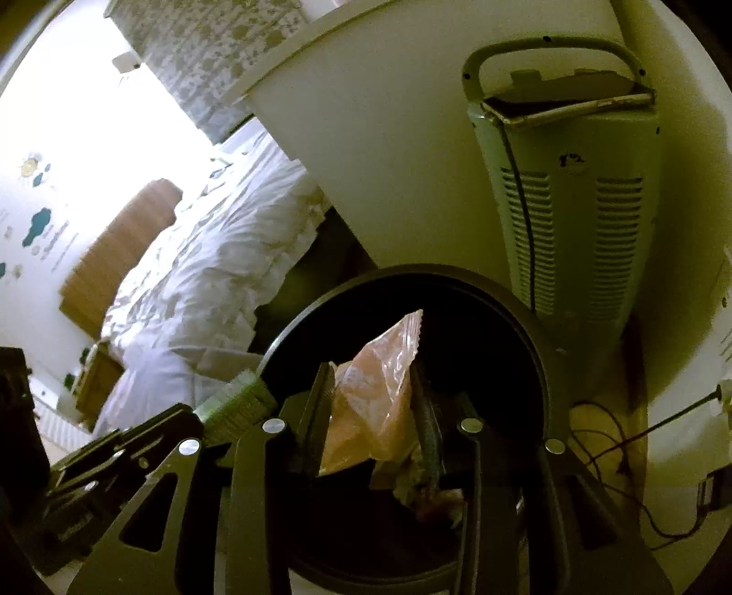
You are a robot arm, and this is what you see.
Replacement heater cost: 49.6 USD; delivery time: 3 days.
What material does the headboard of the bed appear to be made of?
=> Wood or wood-like material
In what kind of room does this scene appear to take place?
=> A bedroom
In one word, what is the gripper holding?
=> Wrapper
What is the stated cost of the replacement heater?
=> The stated cost of the replacement heater is 49.6 USD.
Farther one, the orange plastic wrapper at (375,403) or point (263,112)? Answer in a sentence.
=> Of the two, the orange plastic wrapper at (375,403) and point (263,112), the farther is point (263,112).
